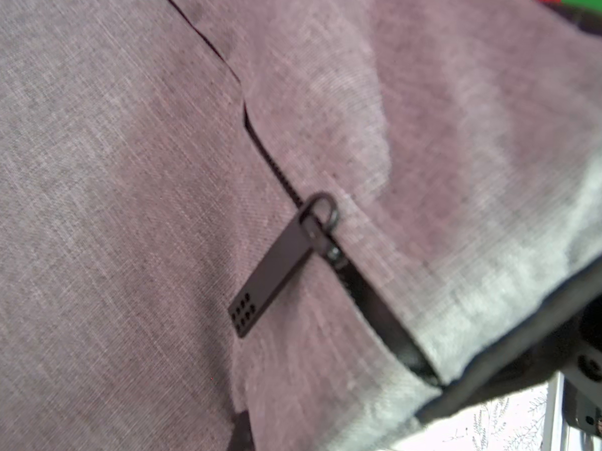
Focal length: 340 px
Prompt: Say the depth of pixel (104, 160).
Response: Around 9.7 centimeters.

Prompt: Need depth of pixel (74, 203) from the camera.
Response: Around 9.4 centimeters.

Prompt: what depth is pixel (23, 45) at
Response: Around 10.1 centimeters.

